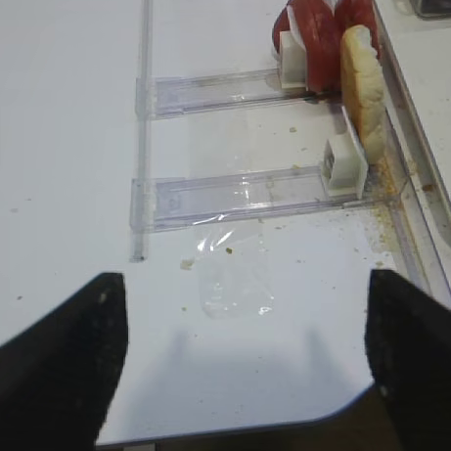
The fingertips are 16 centimetres off the table.
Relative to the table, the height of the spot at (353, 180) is 2 centimetres.
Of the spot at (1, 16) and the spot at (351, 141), the spot at (1, 16) is lower.
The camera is 28 centimetres above the table.
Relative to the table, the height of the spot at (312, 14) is 6 centimetres.
